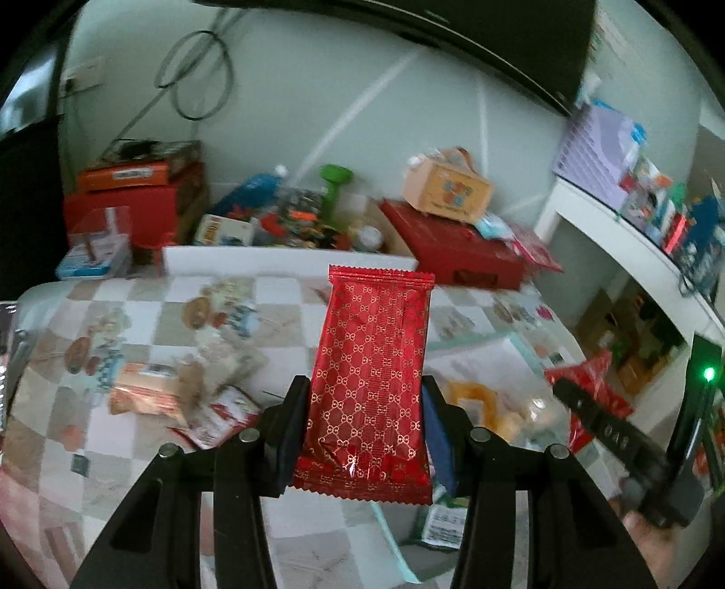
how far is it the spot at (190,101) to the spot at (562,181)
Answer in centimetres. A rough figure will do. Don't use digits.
one hundred six centimetres
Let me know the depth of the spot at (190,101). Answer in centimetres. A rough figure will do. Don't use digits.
thirty-nine centimetres
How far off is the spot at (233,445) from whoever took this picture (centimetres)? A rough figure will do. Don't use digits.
seven centimetres
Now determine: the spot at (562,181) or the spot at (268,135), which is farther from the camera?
the spot at (562,181)
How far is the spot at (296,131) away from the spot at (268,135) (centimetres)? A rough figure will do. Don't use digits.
six centimetres
